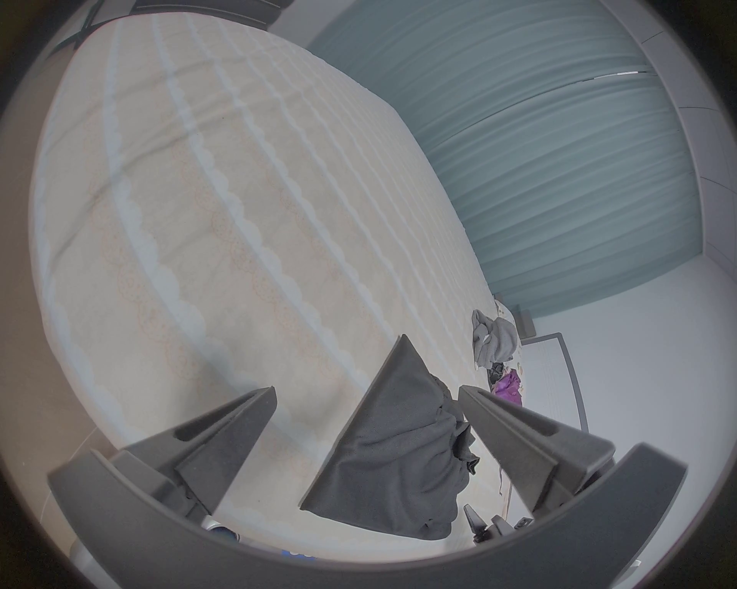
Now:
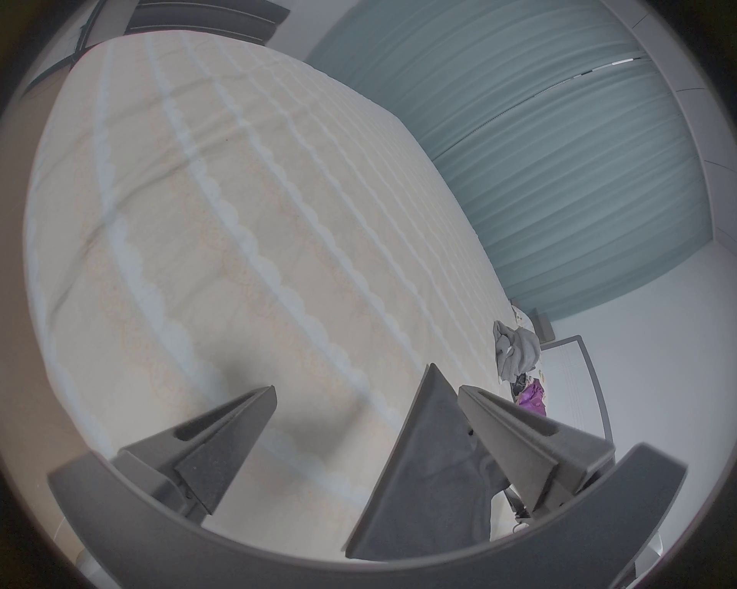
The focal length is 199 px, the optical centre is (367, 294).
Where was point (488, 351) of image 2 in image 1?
[465, 337]
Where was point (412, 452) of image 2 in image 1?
[378, 414]
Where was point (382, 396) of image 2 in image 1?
[351, 357]
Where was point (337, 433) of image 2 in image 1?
[304, 385]
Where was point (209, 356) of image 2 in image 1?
[192, 299]
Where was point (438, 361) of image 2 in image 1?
[411, 335]
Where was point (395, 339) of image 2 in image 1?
[368, 308]
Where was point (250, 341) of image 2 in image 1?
[230, 289]
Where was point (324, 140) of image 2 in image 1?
[315, 123]
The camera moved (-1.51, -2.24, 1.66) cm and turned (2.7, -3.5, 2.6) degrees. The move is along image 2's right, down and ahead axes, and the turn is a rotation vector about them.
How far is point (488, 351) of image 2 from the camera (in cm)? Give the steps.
Match in image 1: (465, 337)
Lens distortion: too large to triangulate
Depth ≈ 44.8 cm
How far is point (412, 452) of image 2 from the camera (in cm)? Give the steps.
Match in image 1: (378, 414)
Lens distortion: too large to triangulate
Depth ≈ 15.3 cm
